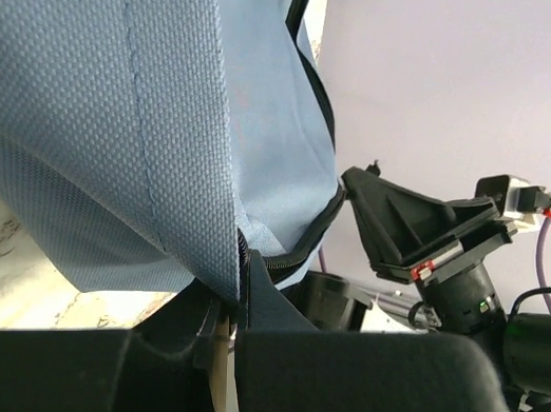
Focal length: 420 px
Of pixel column 177, row 119 and pixel column 283, row 233, the one with the larger depth is pixel column 283, row 233.
Pixel column 74, row 321 appears at a camera distance of 0.221 m.
The camera depth at pixel column 386, row 223 is 0.331 m.
Looking at pixel column 108, row 177 and pixel column 414, row 395, what sits nearer the lens is pixel column 414, row 395.
The camera is separated from pixel column 191, row 221 by 0.093 m.
Pixel column 386, row 223 and pixel column 177, row 119 are 0.270 m apart.
The real-world distance between pixel column 191, row 221 and pixel column 74, row 321 is approximately 0.168 m.
